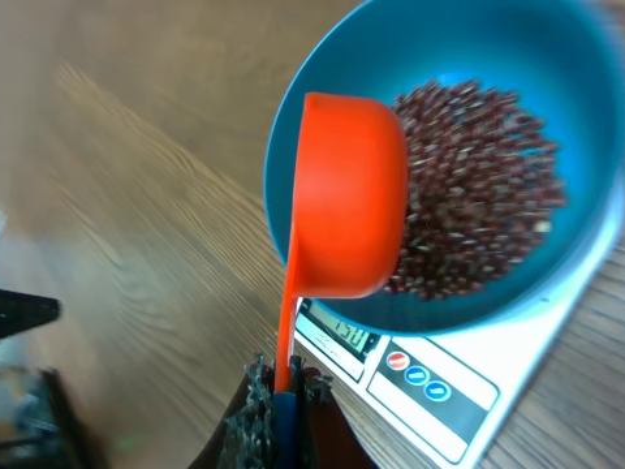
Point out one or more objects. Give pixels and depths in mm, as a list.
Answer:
- red scoop (341, 196): 109 mm

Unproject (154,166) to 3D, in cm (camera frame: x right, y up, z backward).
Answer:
(-19.0, 8.2, -50.0)

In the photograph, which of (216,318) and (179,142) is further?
(179,142)

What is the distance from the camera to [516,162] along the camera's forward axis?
215 millimetres

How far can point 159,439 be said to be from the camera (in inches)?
16.51

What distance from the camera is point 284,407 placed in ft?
0.239

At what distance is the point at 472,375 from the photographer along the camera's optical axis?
0.236 metres

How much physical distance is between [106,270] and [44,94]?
1.488 ft

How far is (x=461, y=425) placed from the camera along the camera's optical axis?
23.8 centimetres

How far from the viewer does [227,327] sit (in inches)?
15.18

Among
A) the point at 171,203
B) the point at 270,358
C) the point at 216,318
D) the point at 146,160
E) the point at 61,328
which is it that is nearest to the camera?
the point at 270,358

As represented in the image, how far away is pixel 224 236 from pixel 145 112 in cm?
24.2

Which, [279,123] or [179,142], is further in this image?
[179,142]

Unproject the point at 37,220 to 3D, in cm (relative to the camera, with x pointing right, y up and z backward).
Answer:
(-46.9, 2.3, -69.6)

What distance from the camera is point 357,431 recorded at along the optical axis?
294 mm

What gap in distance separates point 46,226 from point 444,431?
678 mm

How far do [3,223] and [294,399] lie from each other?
0.942 metres

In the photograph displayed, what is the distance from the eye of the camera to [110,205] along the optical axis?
553mm
